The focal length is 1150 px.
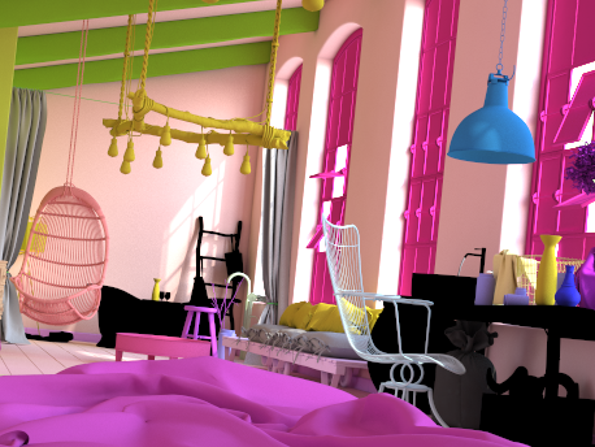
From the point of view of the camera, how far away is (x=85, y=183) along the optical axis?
14.5 m

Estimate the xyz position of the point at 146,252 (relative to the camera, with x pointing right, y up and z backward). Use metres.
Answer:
(-1.94, -0.37, -14.67)

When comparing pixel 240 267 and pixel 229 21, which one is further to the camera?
pixel 240 267

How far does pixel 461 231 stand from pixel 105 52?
5250 millimetres

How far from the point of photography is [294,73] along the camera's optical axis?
1466 centimetres

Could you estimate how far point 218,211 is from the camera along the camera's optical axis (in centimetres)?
1498

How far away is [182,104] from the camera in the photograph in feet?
48.9

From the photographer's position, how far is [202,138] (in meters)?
10.2

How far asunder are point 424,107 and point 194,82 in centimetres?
521

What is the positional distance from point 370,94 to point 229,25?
7.91ft

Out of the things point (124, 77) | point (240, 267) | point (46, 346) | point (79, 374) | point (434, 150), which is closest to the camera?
point (79, 374)

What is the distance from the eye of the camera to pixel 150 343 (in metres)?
10.1

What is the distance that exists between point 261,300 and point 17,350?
3.74 meters

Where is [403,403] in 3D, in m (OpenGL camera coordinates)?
(0.21, -0.36, -2.33)

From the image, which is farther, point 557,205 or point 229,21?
point 229,21

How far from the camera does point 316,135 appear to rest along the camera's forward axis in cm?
1304

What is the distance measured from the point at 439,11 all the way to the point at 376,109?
1144mm

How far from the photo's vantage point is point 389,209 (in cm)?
1048

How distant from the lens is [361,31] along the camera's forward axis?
1230 cm

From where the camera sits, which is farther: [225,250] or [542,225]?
[225,250]

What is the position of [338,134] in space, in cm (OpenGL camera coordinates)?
(44, 97, -1271)

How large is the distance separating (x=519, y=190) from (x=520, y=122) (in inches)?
55.6

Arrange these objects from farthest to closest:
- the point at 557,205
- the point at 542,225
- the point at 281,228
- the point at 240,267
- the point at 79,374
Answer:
the point at 240,267
the point at 281,228
the point at 542,225
the point at 557,205
the point at 79,374
